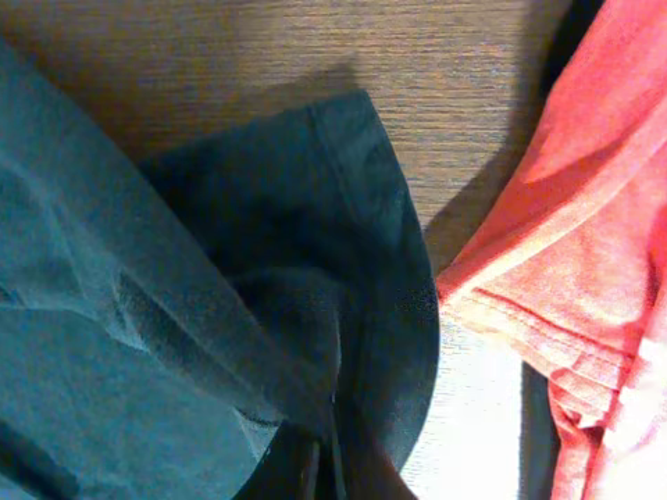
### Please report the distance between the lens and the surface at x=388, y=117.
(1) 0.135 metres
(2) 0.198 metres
2

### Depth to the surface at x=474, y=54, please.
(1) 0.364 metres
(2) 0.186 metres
2

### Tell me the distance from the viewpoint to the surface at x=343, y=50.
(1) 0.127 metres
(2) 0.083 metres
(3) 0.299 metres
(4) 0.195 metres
4

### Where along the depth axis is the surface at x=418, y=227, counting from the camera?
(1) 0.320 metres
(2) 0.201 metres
2

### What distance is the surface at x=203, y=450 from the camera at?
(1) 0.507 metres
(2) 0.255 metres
2

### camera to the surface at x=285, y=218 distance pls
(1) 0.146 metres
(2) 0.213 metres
2

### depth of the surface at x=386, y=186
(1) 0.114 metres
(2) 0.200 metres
2

